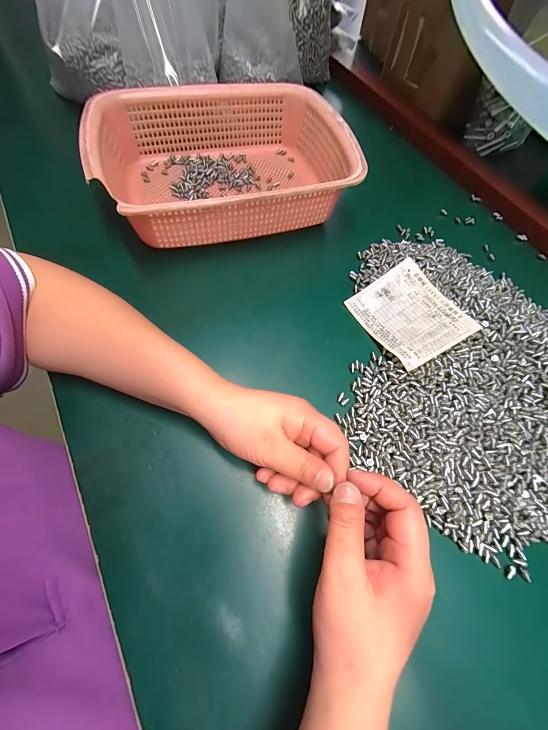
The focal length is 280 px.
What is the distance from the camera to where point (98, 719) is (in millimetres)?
167

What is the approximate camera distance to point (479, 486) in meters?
0.247

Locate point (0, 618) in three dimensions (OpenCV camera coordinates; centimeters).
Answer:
(-14.6, 13.5, 15.1)

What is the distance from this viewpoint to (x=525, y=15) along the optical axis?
35.7 centimetres

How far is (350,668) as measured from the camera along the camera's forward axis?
14.7 cm

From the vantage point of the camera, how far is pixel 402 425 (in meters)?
0.265

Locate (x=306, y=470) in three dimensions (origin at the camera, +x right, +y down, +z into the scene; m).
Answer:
(0.023, 0.074, 0.197)

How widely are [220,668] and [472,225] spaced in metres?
0.561

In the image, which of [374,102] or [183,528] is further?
[374,102]

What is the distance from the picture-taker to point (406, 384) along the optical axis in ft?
0.927

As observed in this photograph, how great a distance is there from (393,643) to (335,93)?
79.5 centimetres

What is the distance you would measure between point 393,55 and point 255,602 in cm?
81.3

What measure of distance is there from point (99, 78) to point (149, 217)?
0.353 meters

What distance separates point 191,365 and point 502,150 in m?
0.617

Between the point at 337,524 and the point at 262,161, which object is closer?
the point at 337,524

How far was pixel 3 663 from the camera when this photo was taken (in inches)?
5.73

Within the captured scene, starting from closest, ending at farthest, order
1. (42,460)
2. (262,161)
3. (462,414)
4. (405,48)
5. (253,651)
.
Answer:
(253,651) → (42,460) → (462,414) → (262,161) → (405,48)

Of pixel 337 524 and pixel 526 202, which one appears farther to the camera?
pixel 526 202

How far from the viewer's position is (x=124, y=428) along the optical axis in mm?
251

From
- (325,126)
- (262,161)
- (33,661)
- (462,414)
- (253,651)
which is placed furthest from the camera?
(262,161)

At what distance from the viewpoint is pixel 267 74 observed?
16.33 inches

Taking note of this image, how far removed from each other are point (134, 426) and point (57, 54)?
1.823 feet

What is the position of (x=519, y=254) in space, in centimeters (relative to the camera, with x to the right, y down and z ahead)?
(34.1, -15.4, 39.5)
